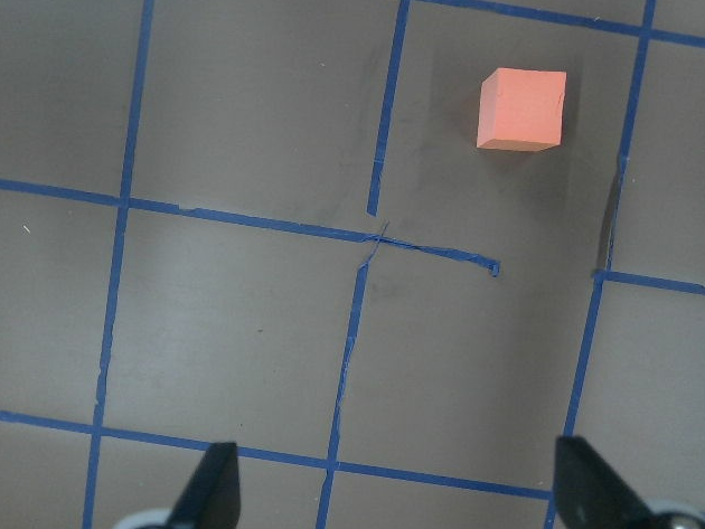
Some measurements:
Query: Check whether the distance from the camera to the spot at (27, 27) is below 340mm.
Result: no
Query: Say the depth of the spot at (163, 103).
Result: Somewhere near 507mm.
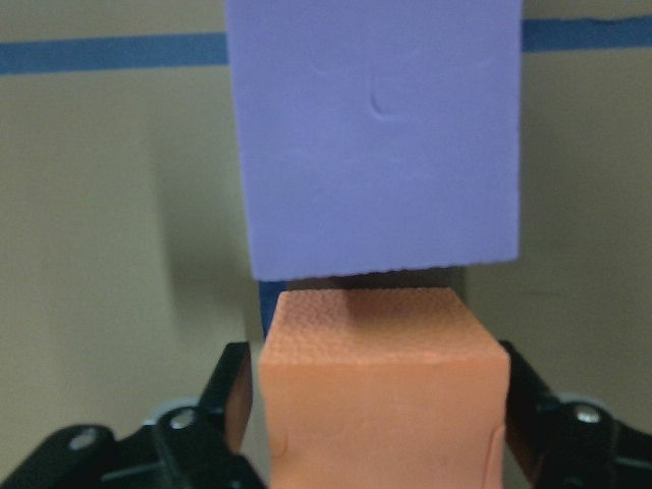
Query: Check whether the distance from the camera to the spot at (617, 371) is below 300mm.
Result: yes
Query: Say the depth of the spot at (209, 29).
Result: Somewhere near 155mm.
